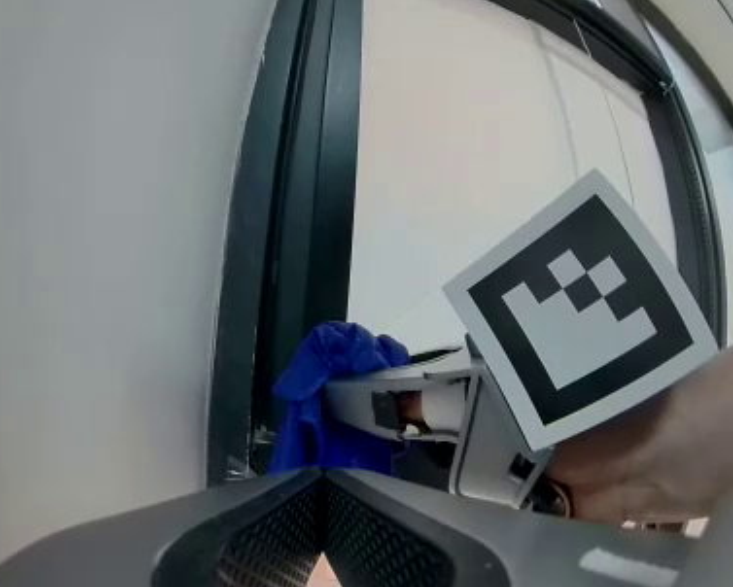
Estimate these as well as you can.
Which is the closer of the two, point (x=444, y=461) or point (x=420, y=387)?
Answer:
Point (x=420, y=387).
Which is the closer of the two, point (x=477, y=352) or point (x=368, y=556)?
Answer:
Point (x=368, y=556).
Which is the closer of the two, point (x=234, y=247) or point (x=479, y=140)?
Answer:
Point (x=234, y=247).
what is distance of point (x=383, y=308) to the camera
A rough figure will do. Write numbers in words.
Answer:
Thirty-three centimetres.
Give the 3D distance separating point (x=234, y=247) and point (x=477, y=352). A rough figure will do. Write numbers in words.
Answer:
Eighteen centimetres.
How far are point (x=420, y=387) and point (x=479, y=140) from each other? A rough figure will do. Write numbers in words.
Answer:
Forty centimetres.
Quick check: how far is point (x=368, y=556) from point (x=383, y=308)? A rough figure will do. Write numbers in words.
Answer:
Twenty-seven centimetres.
